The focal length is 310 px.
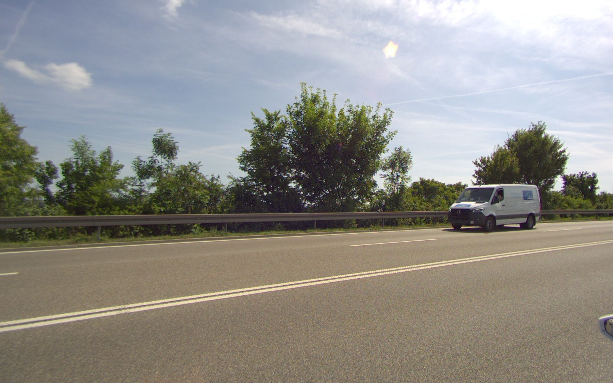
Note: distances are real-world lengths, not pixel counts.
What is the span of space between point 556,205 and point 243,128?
1171 inches

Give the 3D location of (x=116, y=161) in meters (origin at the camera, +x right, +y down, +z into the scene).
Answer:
(-9.25, -1.47, 15.10)

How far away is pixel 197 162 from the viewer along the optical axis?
47.6 ft

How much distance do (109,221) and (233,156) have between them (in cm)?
858

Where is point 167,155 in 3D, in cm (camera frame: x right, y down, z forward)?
(-599, -157, 1335)

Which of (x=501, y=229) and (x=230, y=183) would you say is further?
(x=230, y=183)

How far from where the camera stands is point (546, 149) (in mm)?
27024

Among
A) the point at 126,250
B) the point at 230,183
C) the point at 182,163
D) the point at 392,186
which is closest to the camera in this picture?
the point at 126,250

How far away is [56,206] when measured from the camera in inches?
453

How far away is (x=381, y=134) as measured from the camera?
18.1m

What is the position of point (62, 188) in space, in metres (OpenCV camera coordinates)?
(-10.28, -0.22, 13.10)

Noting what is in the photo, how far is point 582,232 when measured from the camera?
1415 cm

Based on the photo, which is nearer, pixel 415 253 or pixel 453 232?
pixel 415 253

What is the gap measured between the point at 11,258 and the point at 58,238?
2509 millimetres

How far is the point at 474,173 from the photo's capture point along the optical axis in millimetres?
27363

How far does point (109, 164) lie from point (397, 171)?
1588cm

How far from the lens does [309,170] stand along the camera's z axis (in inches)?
669

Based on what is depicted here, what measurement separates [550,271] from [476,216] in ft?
34.4

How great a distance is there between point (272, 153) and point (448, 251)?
10438 mm

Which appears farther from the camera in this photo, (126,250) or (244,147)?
(244,147)

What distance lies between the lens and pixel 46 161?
12.8m

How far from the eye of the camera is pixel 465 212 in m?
16.7

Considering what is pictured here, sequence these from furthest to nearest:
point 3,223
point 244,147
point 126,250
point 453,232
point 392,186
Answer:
point 392,186, point 244,147, point 453,232, point 3,223, point 126,250
